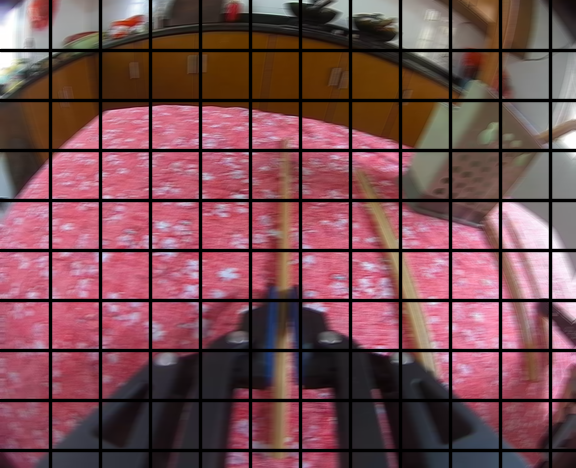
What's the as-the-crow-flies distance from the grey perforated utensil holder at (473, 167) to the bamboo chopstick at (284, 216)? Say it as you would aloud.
Seven inches
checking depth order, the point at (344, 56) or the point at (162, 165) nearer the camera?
The point at (162, 165)
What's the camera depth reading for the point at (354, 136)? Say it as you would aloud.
Eleven inches
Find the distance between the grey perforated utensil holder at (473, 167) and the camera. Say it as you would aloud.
Six inches
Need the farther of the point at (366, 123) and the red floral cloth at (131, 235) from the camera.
The point at (366, 123)
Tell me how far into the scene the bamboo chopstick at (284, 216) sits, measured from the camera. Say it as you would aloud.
Seven inches
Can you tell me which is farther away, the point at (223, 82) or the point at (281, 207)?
The point at (223, 82)
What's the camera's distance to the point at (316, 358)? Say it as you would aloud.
Three inches
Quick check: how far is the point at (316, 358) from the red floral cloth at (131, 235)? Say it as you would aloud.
Six inches
